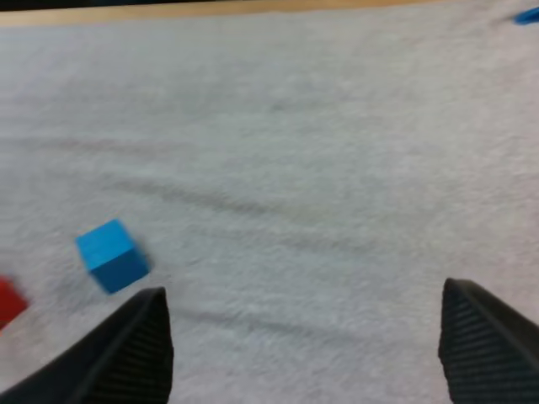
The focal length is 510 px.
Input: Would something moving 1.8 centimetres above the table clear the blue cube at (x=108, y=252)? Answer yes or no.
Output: no
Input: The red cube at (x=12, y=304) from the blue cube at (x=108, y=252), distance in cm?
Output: 9.4 centimetres
